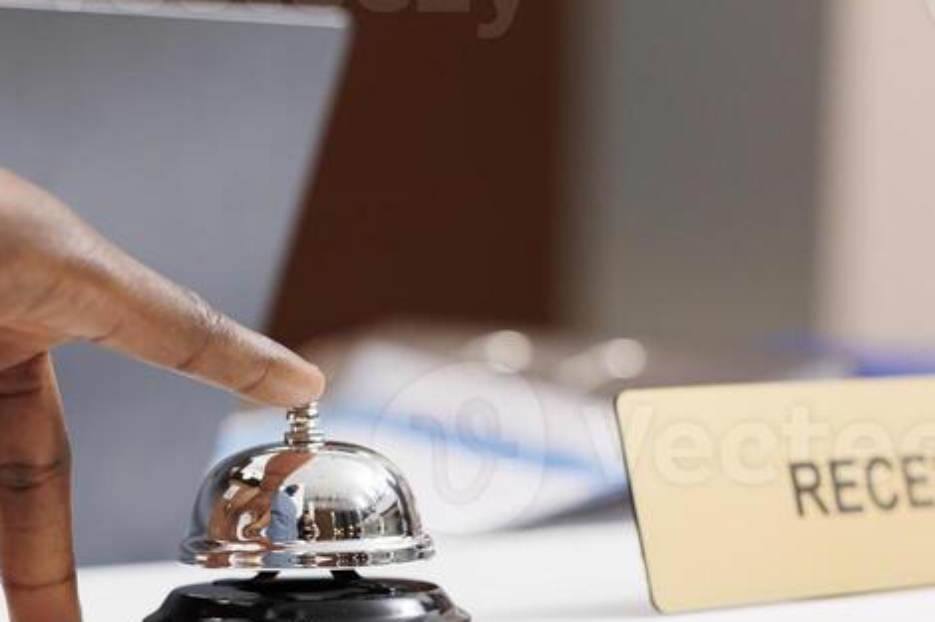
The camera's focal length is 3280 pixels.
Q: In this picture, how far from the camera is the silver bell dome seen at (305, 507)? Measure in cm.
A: Approx. 91.8 centimeters
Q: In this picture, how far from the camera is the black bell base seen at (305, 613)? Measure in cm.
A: Approx. 92.1 centimeters
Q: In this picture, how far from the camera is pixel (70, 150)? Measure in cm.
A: Approx. 101.1 centimeters
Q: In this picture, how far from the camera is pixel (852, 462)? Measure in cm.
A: Approx. 100.1 centimeters
